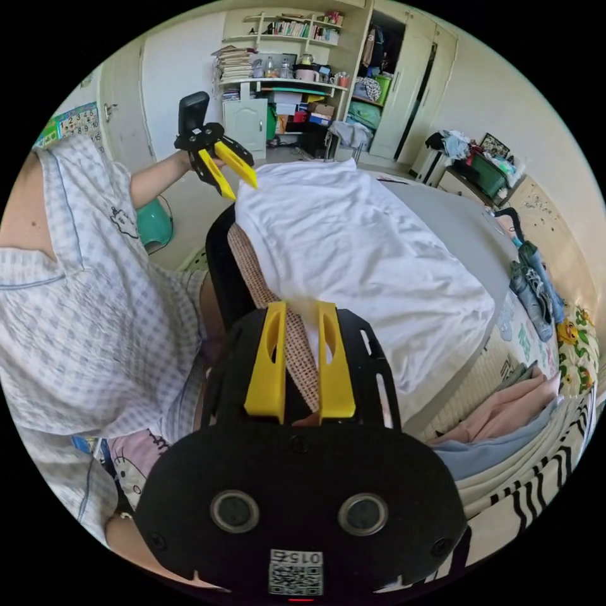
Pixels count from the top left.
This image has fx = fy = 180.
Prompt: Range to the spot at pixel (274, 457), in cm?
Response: roughly 4.1 centimetres

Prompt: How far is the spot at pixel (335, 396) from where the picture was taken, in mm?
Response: roughly 63 millimetres

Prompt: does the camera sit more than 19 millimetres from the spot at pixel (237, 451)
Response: yep

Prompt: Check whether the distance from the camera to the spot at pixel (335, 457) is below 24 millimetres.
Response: nope

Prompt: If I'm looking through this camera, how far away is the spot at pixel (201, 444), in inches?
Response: roughly 1.6 inches

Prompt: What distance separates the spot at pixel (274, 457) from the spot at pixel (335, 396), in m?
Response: roughly 0.032 metres

